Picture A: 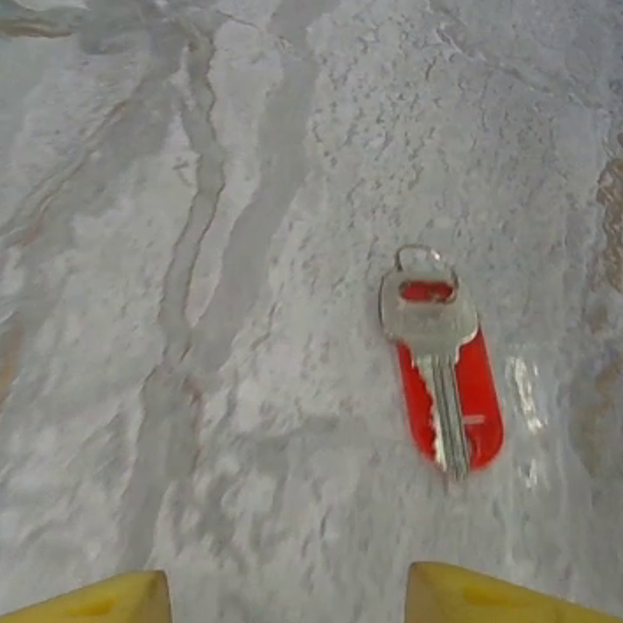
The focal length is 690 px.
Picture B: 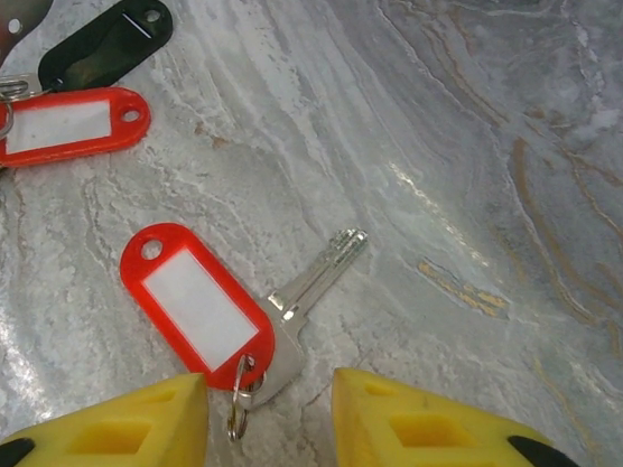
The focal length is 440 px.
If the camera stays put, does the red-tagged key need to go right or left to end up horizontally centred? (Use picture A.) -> left
